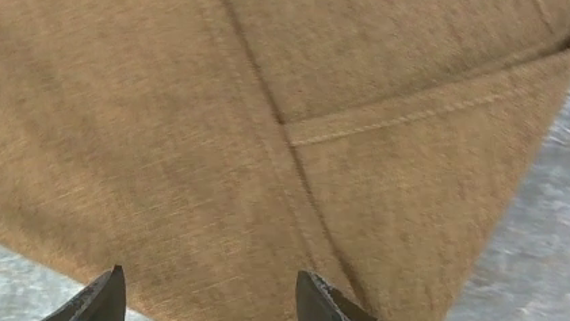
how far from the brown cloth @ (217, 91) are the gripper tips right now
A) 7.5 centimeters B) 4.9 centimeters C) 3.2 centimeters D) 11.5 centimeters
D) 11.5 centimeters
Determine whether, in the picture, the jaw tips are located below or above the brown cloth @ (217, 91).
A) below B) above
A) below
